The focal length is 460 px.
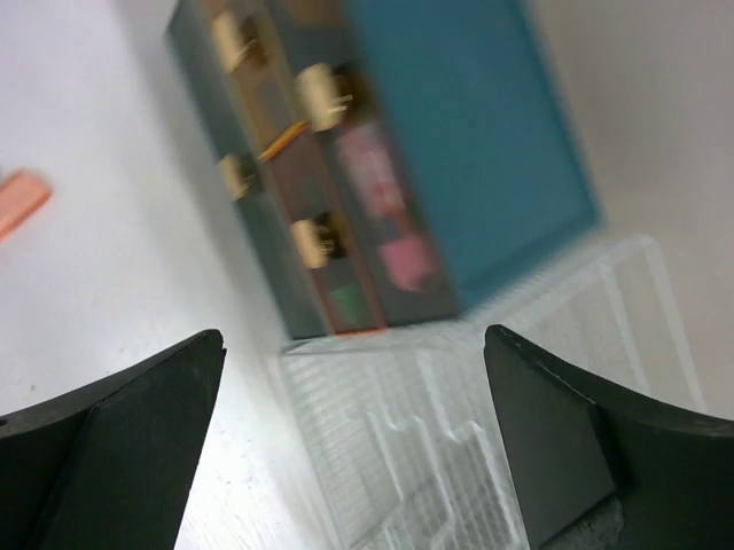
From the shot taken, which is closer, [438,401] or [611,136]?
[438,401]

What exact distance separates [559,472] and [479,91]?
310mm

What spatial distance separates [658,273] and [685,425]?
0.48 meters

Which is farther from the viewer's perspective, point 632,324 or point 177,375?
point 632,324

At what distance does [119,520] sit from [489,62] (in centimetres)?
37.2

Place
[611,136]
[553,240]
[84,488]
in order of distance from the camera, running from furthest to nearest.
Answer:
1. [611,136]
2. [553,240]
3. [84,488]

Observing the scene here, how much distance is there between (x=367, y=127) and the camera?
290 mm

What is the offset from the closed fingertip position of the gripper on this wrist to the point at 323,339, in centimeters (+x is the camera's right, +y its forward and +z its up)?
(-3.5, 25.8, -3.6)

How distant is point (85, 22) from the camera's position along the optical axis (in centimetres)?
39.4

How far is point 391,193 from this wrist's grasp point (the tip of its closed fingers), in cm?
16.7

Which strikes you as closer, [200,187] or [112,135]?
[112,135]

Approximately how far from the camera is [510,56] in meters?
0.38

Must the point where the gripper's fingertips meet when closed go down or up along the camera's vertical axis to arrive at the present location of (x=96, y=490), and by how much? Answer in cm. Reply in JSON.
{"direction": "down", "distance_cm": 1.9}

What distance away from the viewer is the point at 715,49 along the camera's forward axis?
38.5 cm

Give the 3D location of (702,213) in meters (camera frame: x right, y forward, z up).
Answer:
(0.323, 0.434, 0.063)

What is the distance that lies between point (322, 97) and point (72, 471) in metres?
0.26

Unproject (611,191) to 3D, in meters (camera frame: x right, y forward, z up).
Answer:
(0.261, 0.485, 0.093)

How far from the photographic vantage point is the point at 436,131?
29.9 cm

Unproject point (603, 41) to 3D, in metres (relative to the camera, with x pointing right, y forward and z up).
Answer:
(0.230, 0.440, 0.233)

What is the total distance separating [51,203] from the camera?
0.35 m

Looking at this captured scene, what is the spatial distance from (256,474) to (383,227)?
265 millimetres

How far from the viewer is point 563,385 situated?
0.09 metres

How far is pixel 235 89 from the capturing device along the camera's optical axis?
37.3 cm

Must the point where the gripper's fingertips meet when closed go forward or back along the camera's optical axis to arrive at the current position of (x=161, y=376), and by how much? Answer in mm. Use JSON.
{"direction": "back", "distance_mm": 45}

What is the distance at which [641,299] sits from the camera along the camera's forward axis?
0.47 meters

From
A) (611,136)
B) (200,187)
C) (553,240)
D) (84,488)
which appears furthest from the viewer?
(611,136)

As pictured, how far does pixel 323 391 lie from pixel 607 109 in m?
0.41
